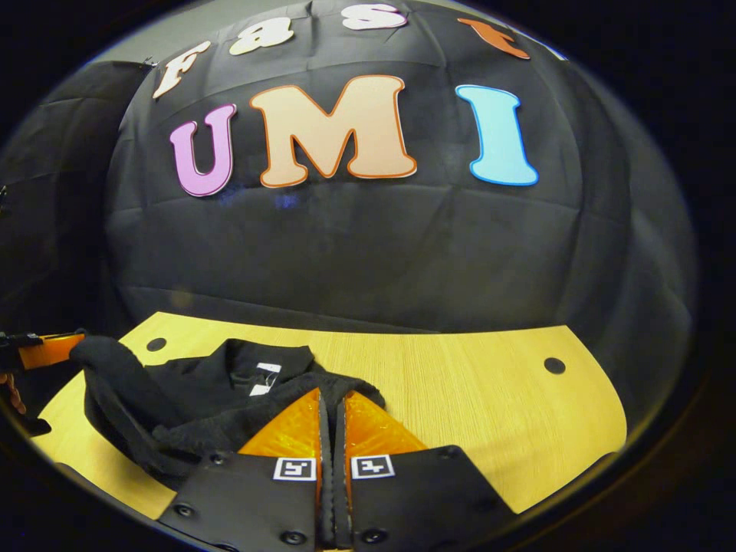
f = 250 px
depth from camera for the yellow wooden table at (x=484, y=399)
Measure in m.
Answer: 0.288
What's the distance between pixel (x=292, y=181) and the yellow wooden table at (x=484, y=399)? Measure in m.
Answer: 0.583
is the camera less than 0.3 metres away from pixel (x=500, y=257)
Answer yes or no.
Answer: no
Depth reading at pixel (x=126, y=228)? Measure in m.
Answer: 0.585
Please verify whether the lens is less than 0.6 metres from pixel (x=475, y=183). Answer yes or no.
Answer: yes
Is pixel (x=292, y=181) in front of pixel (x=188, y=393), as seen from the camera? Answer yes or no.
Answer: no
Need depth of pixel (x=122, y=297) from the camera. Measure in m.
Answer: 0.686
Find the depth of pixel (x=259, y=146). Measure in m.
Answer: 0.483
